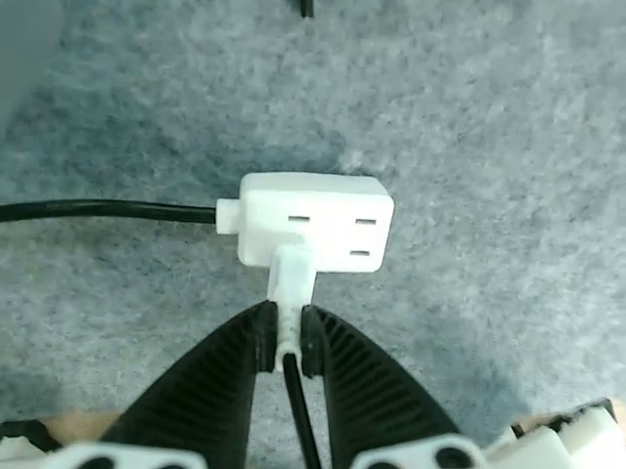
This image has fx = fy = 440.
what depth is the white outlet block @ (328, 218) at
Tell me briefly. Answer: 13.8 cm or so.
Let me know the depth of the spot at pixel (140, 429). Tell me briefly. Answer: Close to 7.9 cm.
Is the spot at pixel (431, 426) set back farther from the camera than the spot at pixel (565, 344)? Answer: No.
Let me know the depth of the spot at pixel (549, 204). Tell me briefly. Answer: Maybe 16.6 cm.
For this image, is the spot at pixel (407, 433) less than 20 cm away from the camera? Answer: Yes.
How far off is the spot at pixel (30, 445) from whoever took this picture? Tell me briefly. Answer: 19.7 cm or so.
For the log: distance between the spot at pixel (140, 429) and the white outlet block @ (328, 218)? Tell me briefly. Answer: That's roughly 7.9 cm.
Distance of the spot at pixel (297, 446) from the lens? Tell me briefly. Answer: Its depth is about 22.4 cm.
